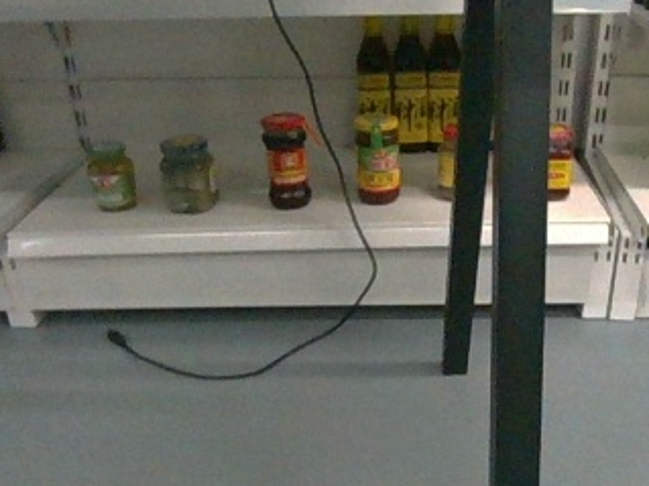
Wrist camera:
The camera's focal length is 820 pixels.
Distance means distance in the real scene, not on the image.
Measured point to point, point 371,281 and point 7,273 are 55 centimeters apart.
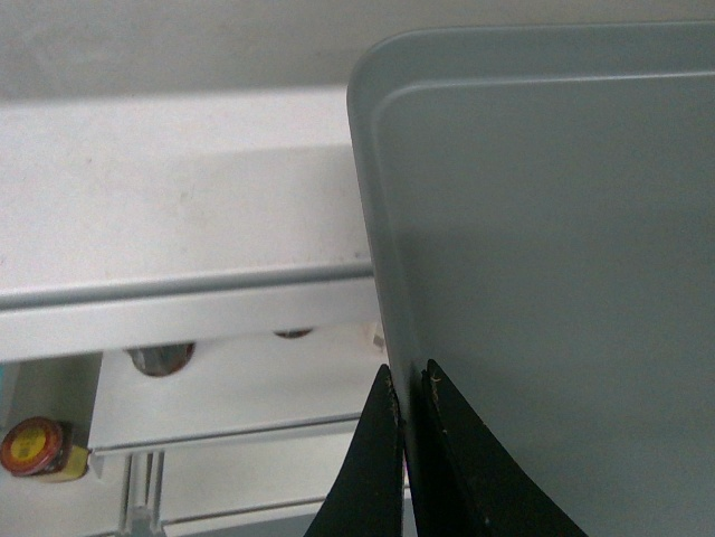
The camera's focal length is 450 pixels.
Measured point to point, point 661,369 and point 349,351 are 43 centimeters apart.
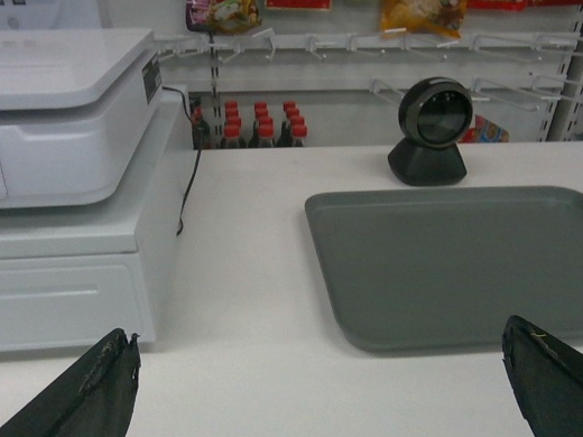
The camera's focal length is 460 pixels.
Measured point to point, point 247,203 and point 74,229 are 30 centimeters apart.
